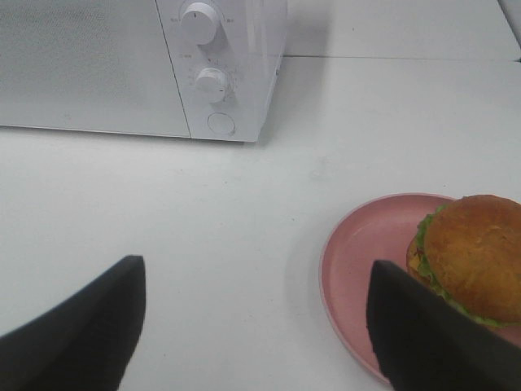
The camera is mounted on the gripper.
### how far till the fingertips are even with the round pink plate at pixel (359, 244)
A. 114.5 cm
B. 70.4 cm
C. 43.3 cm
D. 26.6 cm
D

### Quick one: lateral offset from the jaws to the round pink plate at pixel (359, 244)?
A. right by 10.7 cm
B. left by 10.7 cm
A

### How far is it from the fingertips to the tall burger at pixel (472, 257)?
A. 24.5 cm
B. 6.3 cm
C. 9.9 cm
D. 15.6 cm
A

